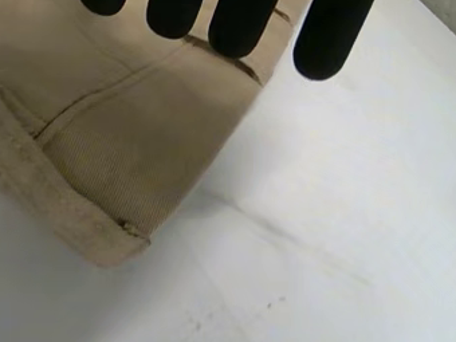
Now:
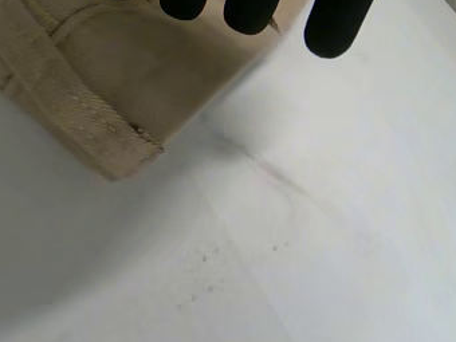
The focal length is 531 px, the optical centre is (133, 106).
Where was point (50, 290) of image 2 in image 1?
out of view
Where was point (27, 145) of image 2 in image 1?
[16, 234]
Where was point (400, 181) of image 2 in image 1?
[394, 214]
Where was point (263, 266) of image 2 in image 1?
[258, 325]
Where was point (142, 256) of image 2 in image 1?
[136, 333]
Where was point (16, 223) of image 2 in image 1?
[9, 316]
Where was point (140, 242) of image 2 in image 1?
[133, 318]
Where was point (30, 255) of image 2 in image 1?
out of view
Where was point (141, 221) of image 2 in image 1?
[133, 296]
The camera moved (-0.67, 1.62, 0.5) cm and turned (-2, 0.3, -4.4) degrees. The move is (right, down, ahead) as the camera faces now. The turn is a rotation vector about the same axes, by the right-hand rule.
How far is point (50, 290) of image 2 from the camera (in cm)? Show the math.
Match in image 1: out of view, so can't triangulate
Depth by eye ≈ 11.8 cm
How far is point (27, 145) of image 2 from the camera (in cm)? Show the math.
Match in image 1: (16, 234)
Lens distortion: small
Without the rotation = (16, 234) rotated by (2, -0.3, 4.4) degrees = (5, 205)
Shift in y = 205 - 145 = 60 px
Pixels from centre = 205 - 106 = 99 px
Depth = (focal length · move down - pixels from centre · move ahead) / shift = (531 · 1.62 - 99 · 0.5) / 60 = (860.22 - 49.5) / 60 = 810.72 / 60 = 13.5 cm
